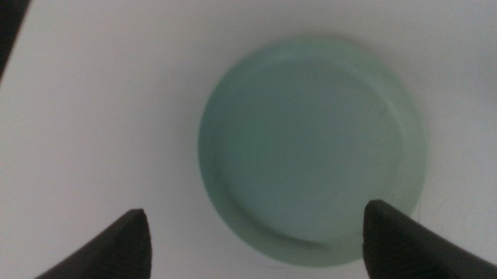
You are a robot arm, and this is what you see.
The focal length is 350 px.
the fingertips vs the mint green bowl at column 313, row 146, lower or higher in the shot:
lower
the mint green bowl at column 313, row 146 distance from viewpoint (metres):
0.296
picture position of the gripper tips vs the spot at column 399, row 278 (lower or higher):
higher
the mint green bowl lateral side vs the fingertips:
right
